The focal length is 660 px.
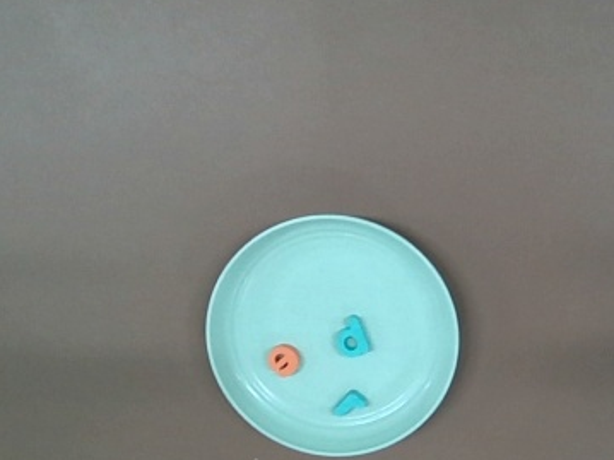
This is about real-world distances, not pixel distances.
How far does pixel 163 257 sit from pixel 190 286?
0.03 m

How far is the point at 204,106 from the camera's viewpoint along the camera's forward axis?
52.8cm

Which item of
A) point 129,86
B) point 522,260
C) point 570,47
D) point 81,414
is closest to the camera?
point 570,47

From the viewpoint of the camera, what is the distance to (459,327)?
489mm

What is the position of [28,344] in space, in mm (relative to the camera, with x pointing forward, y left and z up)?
(597, 240, -100)

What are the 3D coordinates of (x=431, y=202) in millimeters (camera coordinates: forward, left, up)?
(505, -96, 21)

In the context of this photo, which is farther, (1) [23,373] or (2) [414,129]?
(1) [23,373]

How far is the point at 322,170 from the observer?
518 mm

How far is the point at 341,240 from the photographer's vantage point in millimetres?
516

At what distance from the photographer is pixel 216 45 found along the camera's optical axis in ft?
1.70

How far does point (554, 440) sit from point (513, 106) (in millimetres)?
272

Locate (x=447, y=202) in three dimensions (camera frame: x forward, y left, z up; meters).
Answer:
(0.503, -0.108, 0.021)

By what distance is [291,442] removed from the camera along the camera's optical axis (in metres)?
0.54

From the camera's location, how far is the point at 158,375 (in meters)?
0.58

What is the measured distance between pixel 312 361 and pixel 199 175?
0.17m

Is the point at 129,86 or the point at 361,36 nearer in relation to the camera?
the point at 361,36

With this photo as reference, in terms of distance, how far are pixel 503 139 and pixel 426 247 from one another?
0.10 meters

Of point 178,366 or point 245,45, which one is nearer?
point 245,45

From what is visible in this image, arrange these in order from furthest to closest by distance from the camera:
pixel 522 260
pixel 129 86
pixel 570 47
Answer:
pixel 129 86, pixel 522 260, pixel 570 47

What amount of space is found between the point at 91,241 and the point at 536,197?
0.36 m

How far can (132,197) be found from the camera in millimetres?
554

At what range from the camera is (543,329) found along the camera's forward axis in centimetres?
50.3

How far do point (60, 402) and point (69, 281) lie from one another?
0.11 metres
